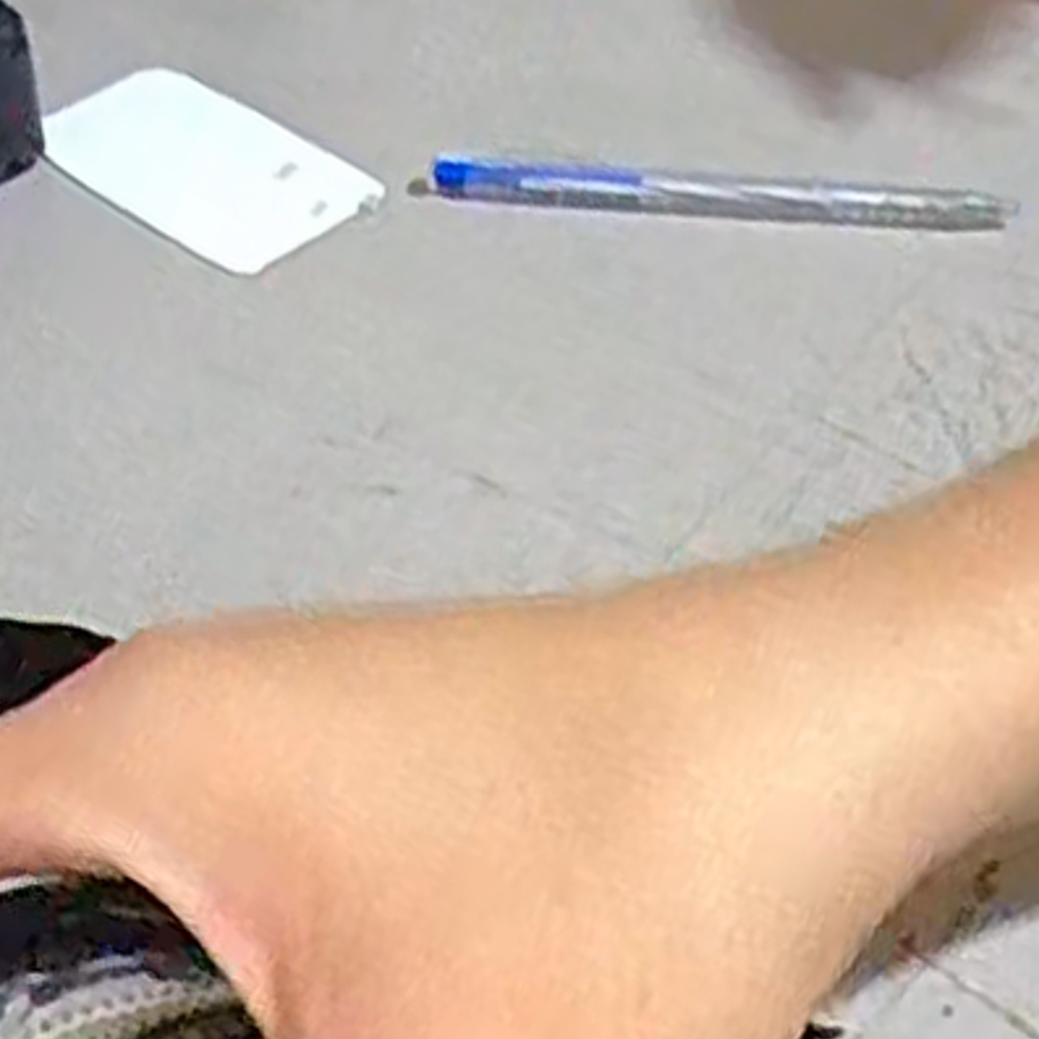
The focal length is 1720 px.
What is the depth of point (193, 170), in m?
0.460
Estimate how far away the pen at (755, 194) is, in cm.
42.1
